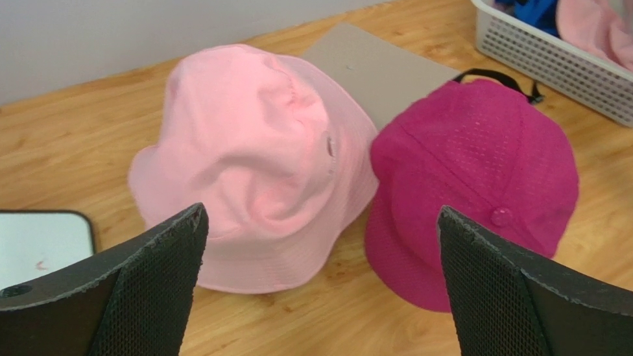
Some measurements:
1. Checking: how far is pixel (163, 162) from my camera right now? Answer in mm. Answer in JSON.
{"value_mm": 299}
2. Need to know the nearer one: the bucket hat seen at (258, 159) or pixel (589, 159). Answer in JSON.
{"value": "bucket hat seen at (258, 159)"}
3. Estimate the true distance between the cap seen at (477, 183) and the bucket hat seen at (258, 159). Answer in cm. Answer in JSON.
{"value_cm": 16.0}
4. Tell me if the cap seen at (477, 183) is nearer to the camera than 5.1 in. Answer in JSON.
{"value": false}
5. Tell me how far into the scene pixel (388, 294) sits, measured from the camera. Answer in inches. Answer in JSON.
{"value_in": 19.1}
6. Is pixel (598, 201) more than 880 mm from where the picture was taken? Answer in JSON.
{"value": false}
